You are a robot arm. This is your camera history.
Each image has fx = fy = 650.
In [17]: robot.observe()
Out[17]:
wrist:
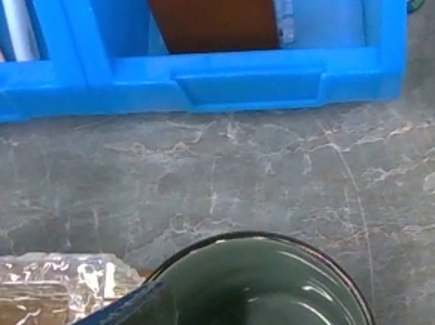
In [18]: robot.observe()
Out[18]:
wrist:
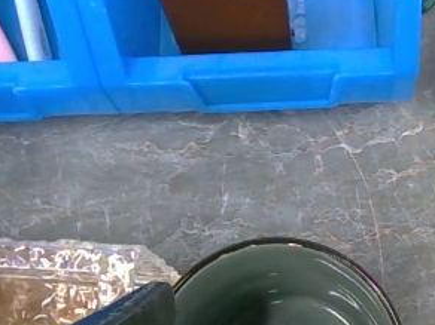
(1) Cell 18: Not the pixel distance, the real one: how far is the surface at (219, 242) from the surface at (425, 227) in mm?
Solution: The distance is about 110mm.
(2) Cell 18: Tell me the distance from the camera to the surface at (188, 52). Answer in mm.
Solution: 360mm.
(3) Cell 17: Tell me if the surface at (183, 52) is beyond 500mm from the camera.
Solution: No
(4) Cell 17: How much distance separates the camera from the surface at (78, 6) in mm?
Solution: It's about 305mm away.
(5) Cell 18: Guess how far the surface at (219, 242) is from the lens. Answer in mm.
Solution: The surface at (219, 242) sits about 347mm away.
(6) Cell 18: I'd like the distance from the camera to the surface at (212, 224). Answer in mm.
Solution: The depth is 351mm.
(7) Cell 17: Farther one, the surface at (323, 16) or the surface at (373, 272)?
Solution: It's the surface at (323, 16).
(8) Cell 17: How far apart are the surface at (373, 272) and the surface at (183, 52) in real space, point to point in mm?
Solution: About 154mm.
